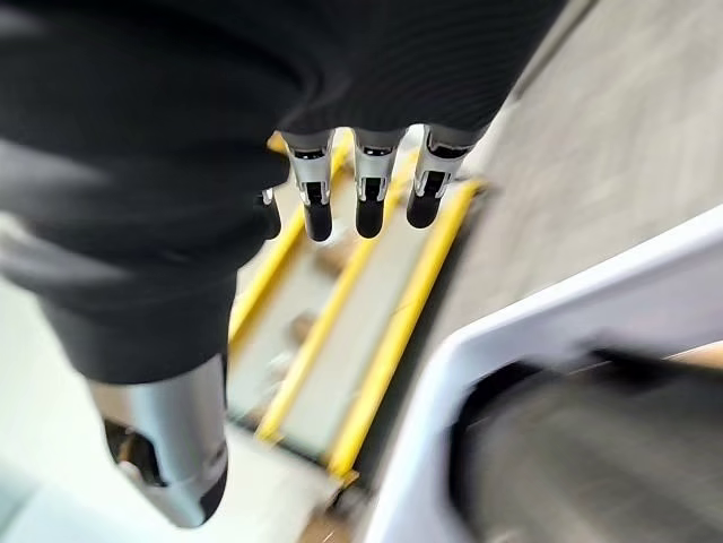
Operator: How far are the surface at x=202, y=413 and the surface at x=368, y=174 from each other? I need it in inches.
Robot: Somewhere around 4.3 inches.
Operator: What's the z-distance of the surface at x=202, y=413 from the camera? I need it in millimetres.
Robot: Around 75 millimetres.
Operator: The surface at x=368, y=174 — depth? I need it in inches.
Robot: It's about 5.8 inches away.
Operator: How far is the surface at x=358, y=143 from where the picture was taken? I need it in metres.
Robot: 0.130 metres.
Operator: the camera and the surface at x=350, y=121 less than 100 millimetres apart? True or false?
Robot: true
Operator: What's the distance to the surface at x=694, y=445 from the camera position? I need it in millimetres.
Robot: Around 135 millimetres.
